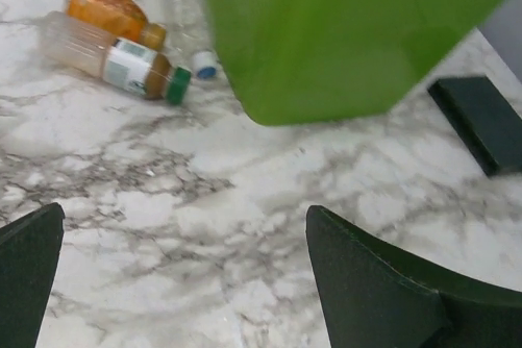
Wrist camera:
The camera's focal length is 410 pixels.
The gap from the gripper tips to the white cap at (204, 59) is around 373 millimetres.
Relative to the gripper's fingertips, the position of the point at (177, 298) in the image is lower.
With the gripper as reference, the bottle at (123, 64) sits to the left.
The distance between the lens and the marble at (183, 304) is 359 millimetres.
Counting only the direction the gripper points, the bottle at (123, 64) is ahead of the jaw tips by 281 millimetres.
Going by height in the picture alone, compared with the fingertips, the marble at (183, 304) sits lower.
